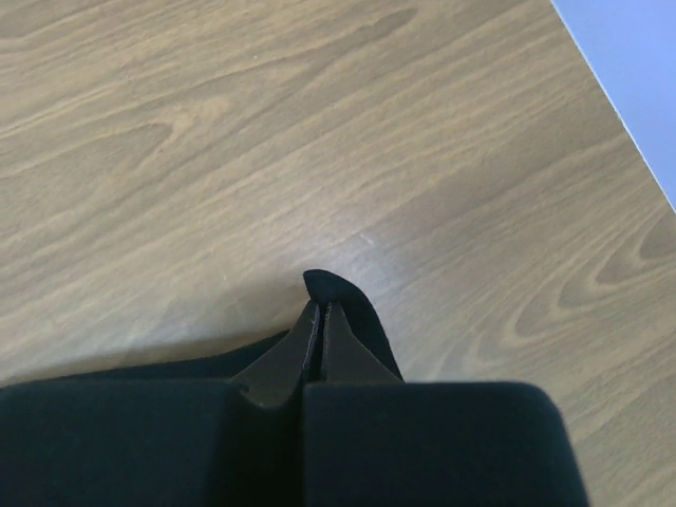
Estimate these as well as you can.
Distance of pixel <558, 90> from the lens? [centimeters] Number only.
21.3

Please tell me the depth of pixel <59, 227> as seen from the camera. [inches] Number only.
7.1

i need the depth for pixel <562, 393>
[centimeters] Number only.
19.3

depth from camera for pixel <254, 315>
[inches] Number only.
7.2

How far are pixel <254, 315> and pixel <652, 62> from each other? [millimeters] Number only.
242

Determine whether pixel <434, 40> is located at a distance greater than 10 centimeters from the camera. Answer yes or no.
yes

